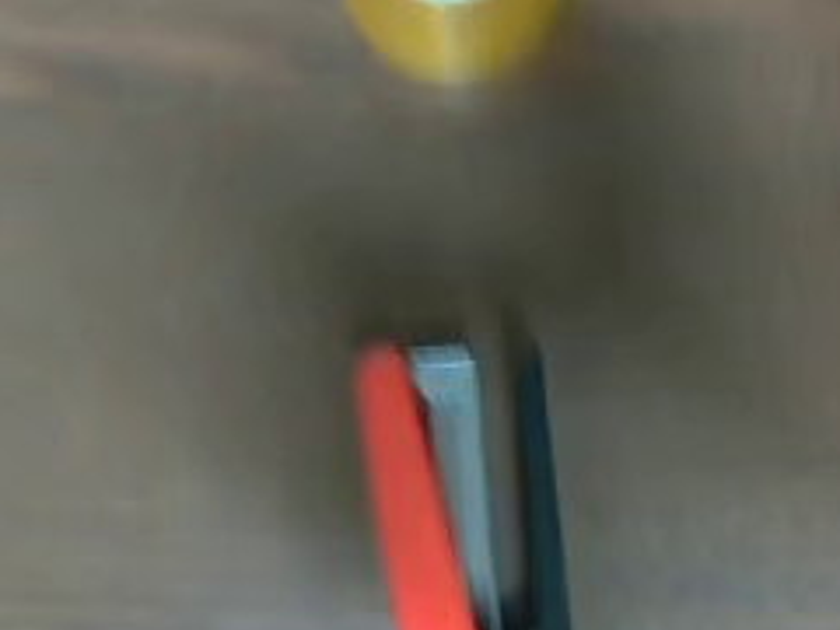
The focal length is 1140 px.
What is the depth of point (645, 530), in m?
0.249
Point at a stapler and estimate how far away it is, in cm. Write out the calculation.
Location: (449, 393)
Edges: (388, 600), (565, 578)
Span in the image = sqrt((565 - 388)^2 + (600 - 578)^2) = 178 px
Actual span: about 3.6 cm
Distance from the camera = focal length * actual span / span in the image = 1140 * 3.6 / 178 = 23.1 cm
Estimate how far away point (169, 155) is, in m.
0.263
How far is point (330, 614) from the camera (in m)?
0.249
